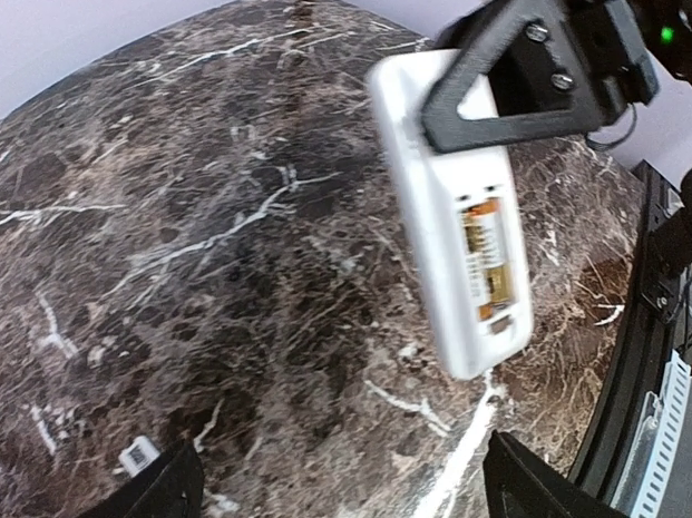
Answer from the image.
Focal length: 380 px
Between the point at <362, 303> and the point at <282, 380>, the one lying at greater depth is the point at <362, 303>.
Between the point at <137, 445> and the point at <617, 289>, the one lying at greater depth is the point at <617, 289>.
Between the point at <516, 107> and the point at <276, 312>, the one lying at greater depth is the point at <276, 312>.
The distance of the point at <282, 380> from the point at <617, 289> is about 346 mm.
From the point at <516, 107> to the point at <137, 445> it is 284 mm.
By my estimate, the point at <33, 205> is 274 mm from the camera.
